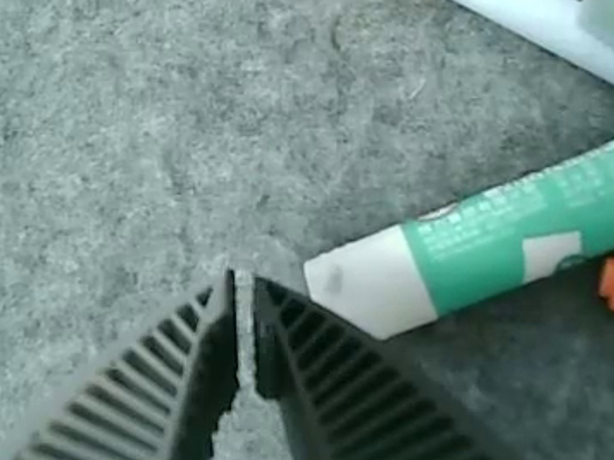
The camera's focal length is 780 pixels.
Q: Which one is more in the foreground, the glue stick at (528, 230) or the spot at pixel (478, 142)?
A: The glue stick at (528, 230), I think.
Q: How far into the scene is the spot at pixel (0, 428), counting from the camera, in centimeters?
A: Looks like 18.0 centimeters.
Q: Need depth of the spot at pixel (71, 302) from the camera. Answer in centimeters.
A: Close to 18.5 centimeters.
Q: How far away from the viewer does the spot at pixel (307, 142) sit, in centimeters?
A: 18.3 centimeters or so.
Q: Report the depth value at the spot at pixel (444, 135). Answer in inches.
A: Looks like 6.9 inches.
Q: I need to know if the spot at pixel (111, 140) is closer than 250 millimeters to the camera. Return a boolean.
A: True
